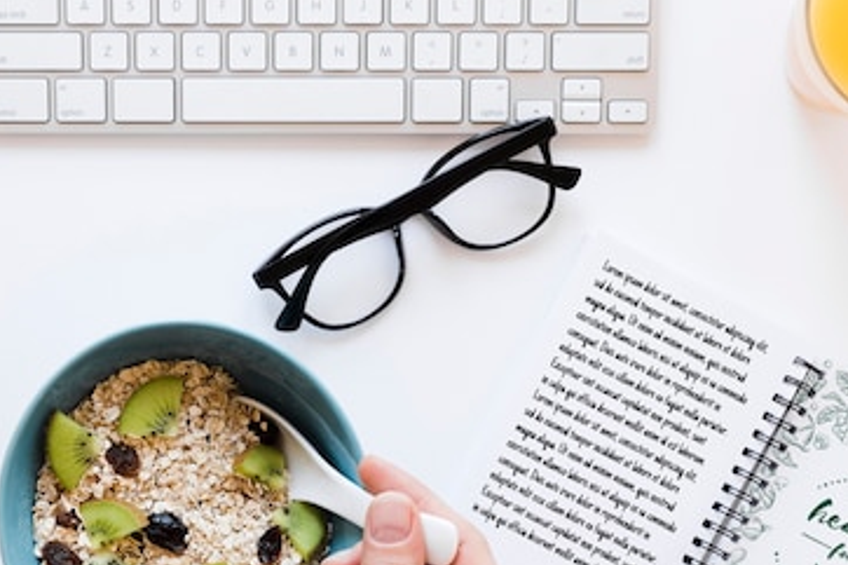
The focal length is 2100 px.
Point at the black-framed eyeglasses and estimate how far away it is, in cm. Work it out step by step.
Pixel: (446, 200)
Edge pixels: (282, 298), (549, 155)
Size in the image = √((549 − 282)² + (298 − 155)²) = 303 px
Real size ≈ 12.6 cm
Distance from the camera = focal length × real size ÷ size in the image = 2100 × 12.6 ÷ 303 = 87.3 cm
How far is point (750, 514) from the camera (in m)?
0.89
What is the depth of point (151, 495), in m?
0.85
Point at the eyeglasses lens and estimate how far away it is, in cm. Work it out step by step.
Pixel: (495, 200)
Edge pixels: (439, 219), (549, 184)
Size in the image = √((549 − 439)² + (219 − 184)²) = 115 px
Real size ≈ 4.8 cm
Distance from the camera = focal length × real size ÷ size in the image = 2100 × 4.8 ÷ 115 = 87.7 cm
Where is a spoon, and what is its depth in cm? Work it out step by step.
Pixel: (345, 491)
Edge pixels: (237, 399), (453, 559)
Size in the image = √((453 − 237)² + (559 − 399)²) = 269 px
Real size ≈ 10.6 cm
Distance from the camera = focal length × real size ÷ size in the image = 2100 × 10.6 ÷ 269 = 82.8 cm
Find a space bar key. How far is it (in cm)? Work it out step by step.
Pixel: (291, 101)
Edge pixels: (181, 101), (404, 101)
Size in the image = 404 − 181 = 223 px
Real size ≈ 9.1 cm
Distance from the camera = focal length × real size ÷ size in the image = 2100 × 9.1 ÷ 223 = 85.7 cm
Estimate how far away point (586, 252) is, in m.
0.88
